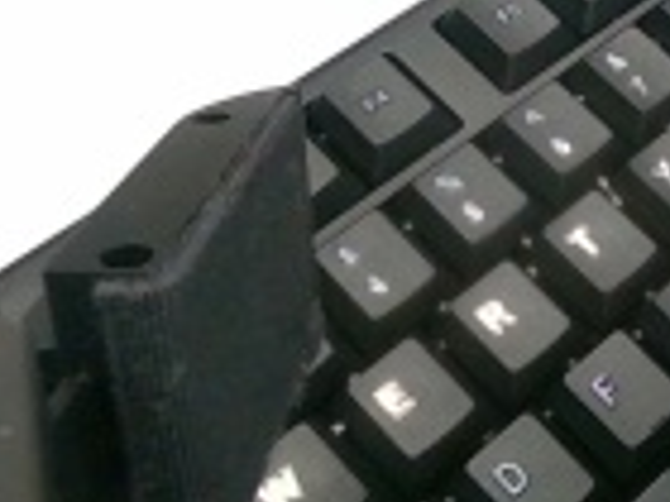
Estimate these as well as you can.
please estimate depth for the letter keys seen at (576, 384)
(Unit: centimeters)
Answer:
Approx. 14.2 centimeters.
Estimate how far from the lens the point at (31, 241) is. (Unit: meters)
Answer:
Approx. 0.181 meters.
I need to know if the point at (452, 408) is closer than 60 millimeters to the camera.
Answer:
No.
